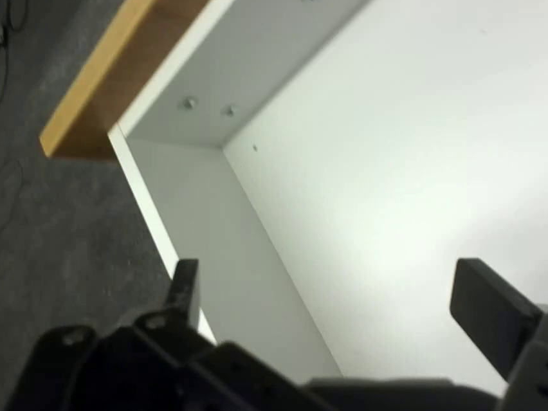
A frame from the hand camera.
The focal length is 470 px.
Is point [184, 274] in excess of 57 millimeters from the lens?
Yes
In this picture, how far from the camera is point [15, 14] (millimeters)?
Its depth is about 1975 millimeters.
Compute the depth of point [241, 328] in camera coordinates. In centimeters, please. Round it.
Somewhere near 26 centimeters.
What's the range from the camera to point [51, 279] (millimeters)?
Roughly 1924 millimeters from the viewpoint.
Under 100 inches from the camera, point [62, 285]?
Yes
